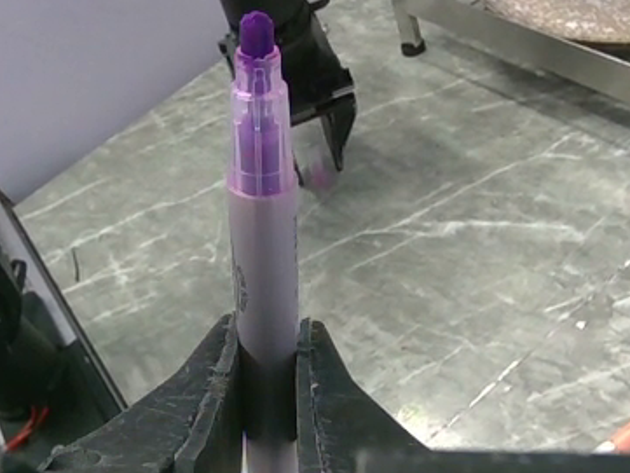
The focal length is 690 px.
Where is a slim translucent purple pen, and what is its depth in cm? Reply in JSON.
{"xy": [260, 168], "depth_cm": 9.9}
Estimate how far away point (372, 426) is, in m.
0.087
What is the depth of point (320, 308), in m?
0.495
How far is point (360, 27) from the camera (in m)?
0.722
